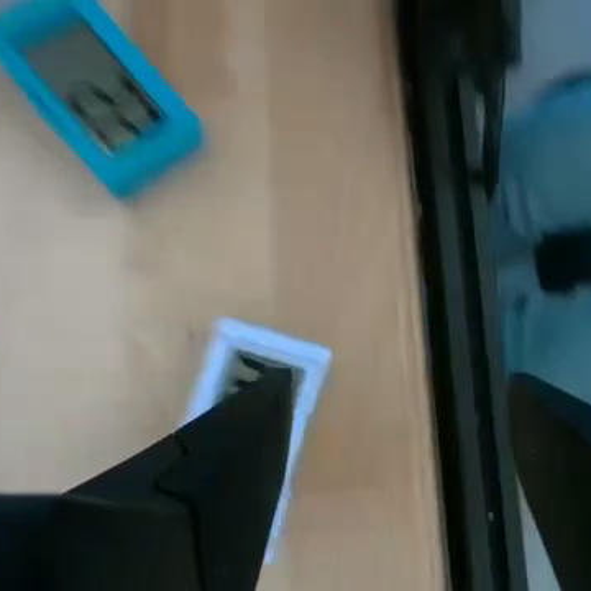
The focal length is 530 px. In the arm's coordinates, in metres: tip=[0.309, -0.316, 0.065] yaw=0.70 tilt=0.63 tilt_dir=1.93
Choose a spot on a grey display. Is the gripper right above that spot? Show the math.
Grey display: pixel (71, 58)
Going straight down, the gripper lands at: (331, 407)
Offset right in the image ≈ -0.086 m
Offset up in the image ≈ 0.104 m
Image right, in the arm's axes = (cos(yaw), sin(yaw)) = (cos(0.70), sin(0.70)) = (0.765, 0.644)
Image up, in the arm's axes = (-sin(yaw), cos(yaw)) = (-0.644, 0.765)
Move = offset right × image right + offset up × image up = -0.086 × (0.765, 0.644) + 0.104 × (-0.644, 0.765) = (-0.133, 0.024) m
Goal = tip + move = (0.309, -0.316) + (-0.133, 0.024) = (0.176, -0.292) m
Length of the move = √((-0.133)² + 0.024²) = 0.135 m
Lined up (within 0.02 m)? 0.135 ≥ 0.02, so no
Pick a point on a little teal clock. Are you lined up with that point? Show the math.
Little teal clock: pixel (100, 92)
Going straight down, the gripper lands at: (331, 407)
Offset right in the image ≈ -0.077 m
Offset up in the image ≈ 0.093 m
Image right, in the arm's axes = (cos(yaw), sin(yaw)) = (cos(0.70), sin(0.70)) = (0.765, 0.644)
Image up, in the arm's axes = (-sin(yaw), cos(yaw)) = (-0.644, 0.765)
Move = offset right × image right + offset up × image up = -0.077 × (0.765, 0.644) + 0.093 × (-0.644, 0.765) = (-0.119, 0.022) m
Goal = tip + move = (0.309, -0.316) + (-0.119, 0.022) = (0.190, -0.294) m
Length of the move = √((-0.119)² + 0.022²) = 0.121 m
Lined up (within 0.02 m)? 0.121 ≥ 0.02, so no
